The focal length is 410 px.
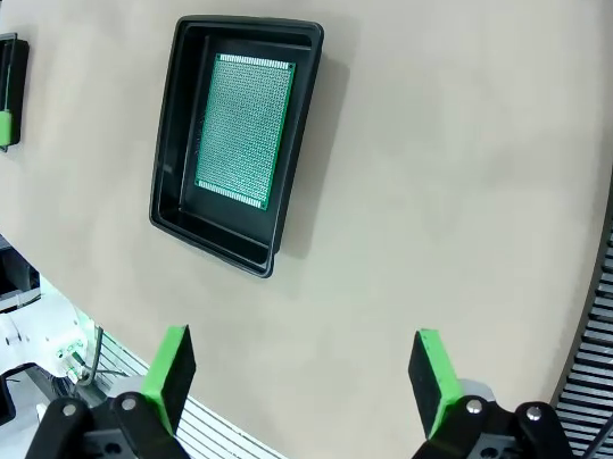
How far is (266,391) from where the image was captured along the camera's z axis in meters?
0.37

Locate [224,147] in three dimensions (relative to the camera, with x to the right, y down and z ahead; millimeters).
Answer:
(-70, -71, 339)

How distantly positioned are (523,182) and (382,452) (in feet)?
0.84

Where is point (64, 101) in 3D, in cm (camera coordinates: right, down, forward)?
(-31.6, -16.7, 44.7)

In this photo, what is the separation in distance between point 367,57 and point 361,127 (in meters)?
0.05

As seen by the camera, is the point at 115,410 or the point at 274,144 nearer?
the point at 115,410

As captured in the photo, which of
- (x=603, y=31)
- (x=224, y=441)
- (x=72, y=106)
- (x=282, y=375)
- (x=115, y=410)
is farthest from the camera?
(x=224, y=441)

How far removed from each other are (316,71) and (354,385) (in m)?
0.25

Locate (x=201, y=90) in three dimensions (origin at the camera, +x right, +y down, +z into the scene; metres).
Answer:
(-0.093, -0.124, 0.338)

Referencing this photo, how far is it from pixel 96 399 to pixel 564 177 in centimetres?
91.6

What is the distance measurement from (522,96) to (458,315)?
0.518 ft

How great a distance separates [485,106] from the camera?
0.24 meters

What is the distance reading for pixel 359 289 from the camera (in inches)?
12.09

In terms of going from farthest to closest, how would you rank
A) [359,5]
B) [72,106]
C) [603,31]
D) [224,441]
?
[224,441], [72,106], [359,5], [603,31]

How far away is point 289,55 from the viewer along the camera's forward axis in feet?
0.97

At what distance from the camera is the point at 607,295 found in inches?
8.11

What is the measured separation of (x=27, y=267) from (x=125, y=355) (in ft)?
5.82

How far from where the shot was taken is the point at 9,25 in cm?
51.2

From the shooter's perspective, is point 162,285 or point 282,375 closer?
point 282,375

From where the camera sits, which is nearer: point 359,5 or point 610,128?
point 610,128

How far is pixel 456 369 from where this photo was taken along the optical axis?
282 millimetres

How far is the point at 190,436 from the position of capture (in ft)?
2.18

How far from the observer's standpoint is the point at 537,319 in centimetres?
24.8
